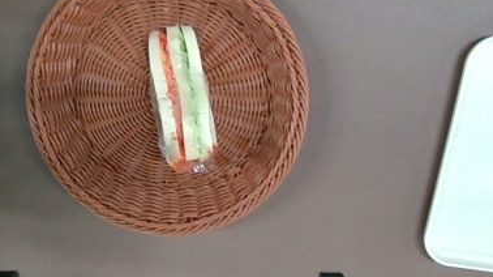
Q: Tapping the round reddish-brown basket at column 90, row 103 on its left edge sends it which way, toward the centre or away from the centre of the image?
A: toward the centre
Q: Would placing the round reddish-brown basket at column 90, row 103 require less free space than placing the sandwich?
A: no
Q: Suppose a gap were cut just big enough for the sandwich to drop through. Could the round reddish-brown basket at column 90, row 103 be dropped through it?
A: no
Q: Which side of centre would the round reddish-brown basket at column 90, row 103 appear on in a copy of this photo wrongly mirrored left-to-right twice, right or left?
A: left
